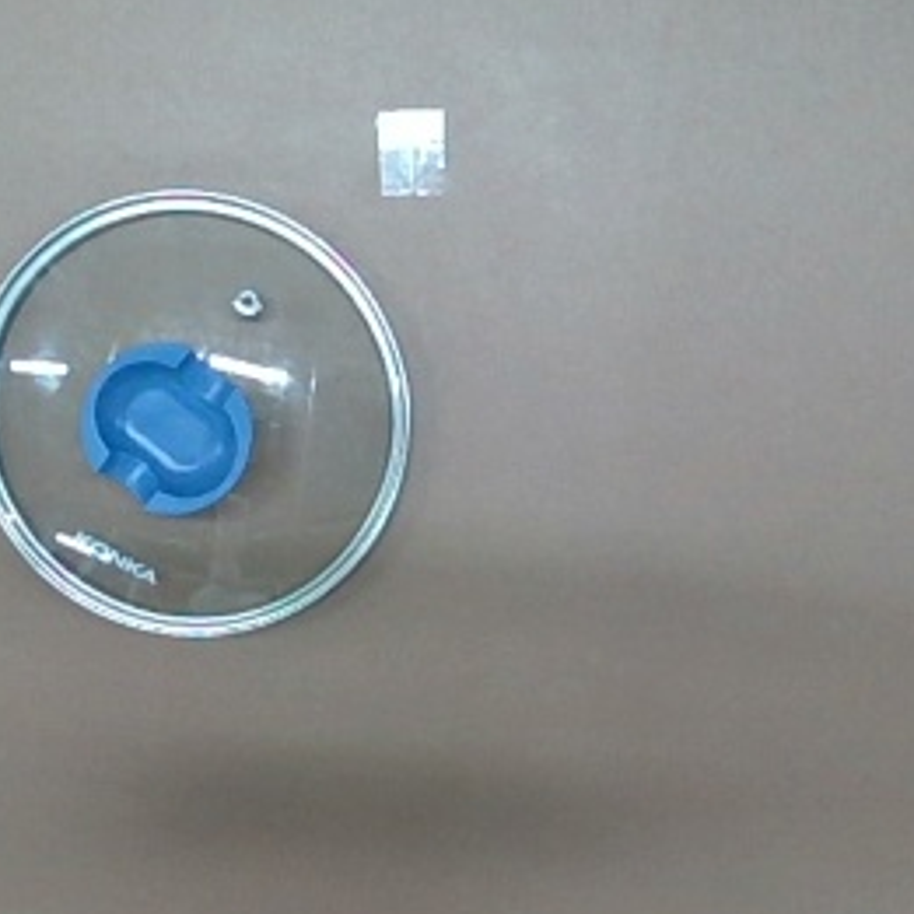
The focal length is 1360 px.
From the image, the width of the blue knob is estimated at 6.2 centimeters.
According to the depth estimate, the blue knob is 48.1 centimeters from the camera.
